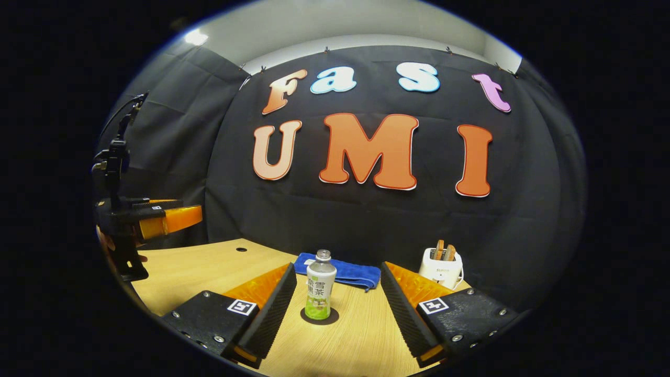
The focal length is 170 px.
which one closer to camera, the white toaster or pixel <271, 162>? Answer: The white toaster is closer.
Depth ordering question: pixel <331, 302> in front of pixel <221, 149> relative to the camera? Return a boolean. Answer: true
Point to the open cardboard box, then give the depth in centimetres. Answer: I can't tell, because I don't see any open cardboard box.
Where in the image do you see a wooden table, and how far from the camera (in centimetres)? Answer: <209, 267>, 42.7 centimeters
Give the pixel coordinates of a dark round coaster. Answer: <331, 317>
